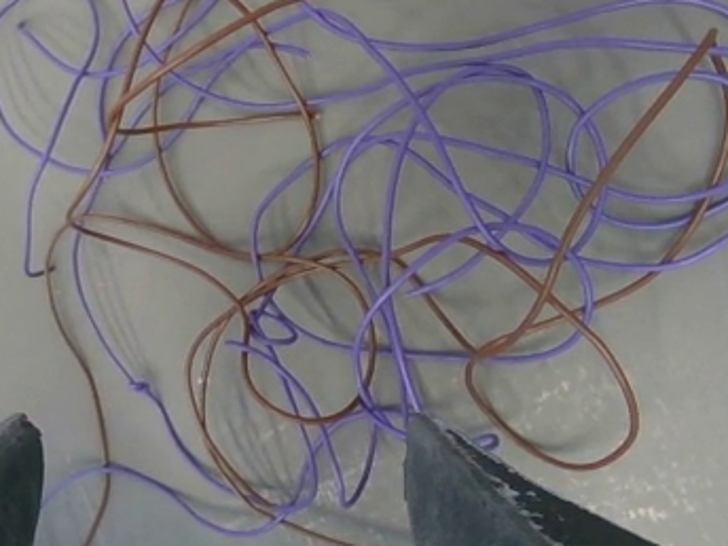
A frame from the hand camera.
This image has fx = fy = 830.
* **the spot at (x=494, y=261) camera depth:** 245 mm
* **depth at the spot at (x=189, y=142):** 276 mm
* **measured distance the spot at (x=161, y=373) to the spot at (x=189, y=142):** 83 mm
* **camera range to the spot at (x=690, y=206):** 225 mm
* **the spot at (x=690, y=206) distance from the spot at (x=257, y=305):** 131 mm
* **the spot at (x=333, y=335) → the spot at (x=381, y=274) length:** 26 mm
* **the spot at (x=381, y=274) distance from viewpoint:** 257 mm
